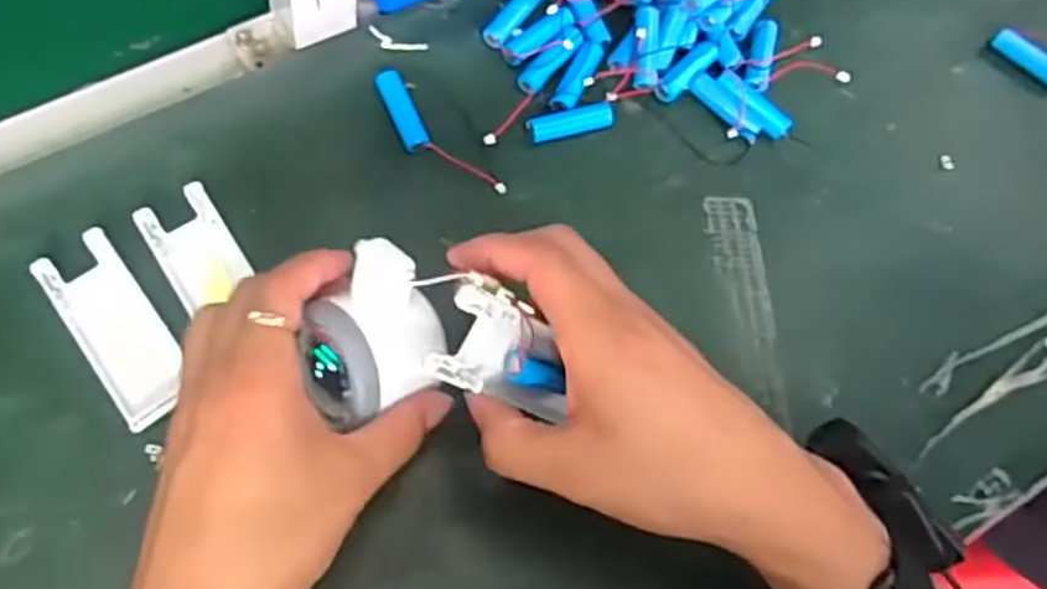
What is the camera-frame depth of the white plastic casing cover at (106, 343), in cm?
42.8
